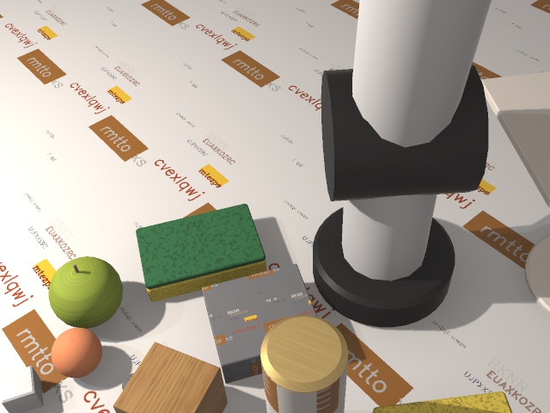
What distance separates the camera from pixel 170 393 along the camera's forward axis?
0.459 m

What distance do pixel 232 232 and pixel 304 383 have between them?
24.4cm

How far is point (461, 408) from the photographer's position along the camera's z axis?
1.504 feet

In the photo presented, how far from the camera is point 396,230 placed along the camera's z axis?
496 millimetres

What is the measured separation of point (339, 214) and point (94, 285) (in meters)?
0.224

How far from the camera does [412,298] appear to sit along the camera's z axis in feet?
1.738

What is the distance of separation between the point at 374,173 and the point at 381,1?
0.128 m

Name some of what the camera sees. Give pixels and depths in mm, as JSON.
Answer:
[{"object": "sponge", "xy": [199, 251], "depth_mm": 585}, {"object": "ball", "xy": [76, 353], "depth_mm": 508}, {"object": "cube", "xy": [21, 391], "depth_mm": 500}, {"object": "box", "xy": [253, 315], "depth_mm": 532}]

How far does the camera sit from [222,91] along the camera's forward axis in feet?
2.591

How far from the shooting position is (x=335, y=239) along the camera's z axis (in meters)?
0.576

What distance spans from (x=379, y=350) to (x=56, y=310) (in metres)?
0.270

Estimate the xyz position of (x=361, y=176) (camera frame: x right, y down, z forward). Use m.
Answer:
(0.058, -0.020, 0.438)

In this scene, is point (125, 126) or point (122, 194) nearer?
point (122, 194)

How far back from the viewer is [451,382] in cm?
51.5

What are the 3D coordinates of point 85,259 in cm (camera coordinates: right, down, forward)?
(-16.1, 4.5, 55.0)

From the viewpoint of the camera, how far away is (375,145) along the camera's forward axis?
1.401 feet

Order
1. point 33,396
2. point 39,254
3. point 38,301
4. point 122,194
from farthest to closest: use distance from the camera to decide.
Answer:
point 122,194 > point 39,254 > point 38,301 > point 33,396

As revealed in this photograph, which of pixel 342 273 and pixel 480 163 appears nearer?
pixel 480 163
